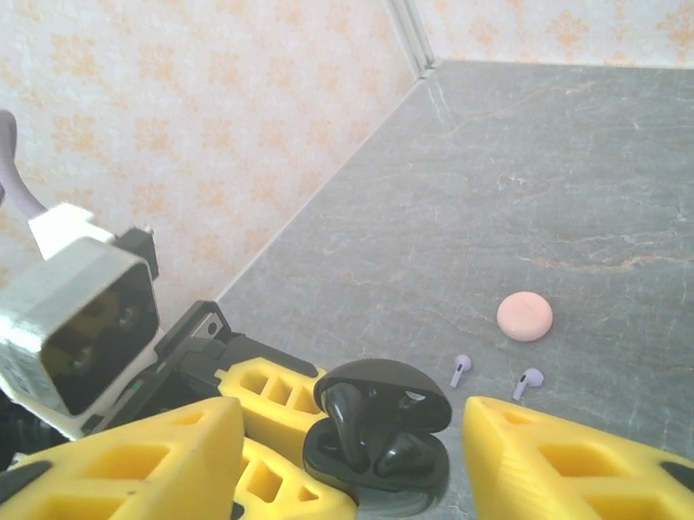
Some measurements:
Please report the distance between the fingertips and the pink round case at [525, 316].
around 34.3 cm
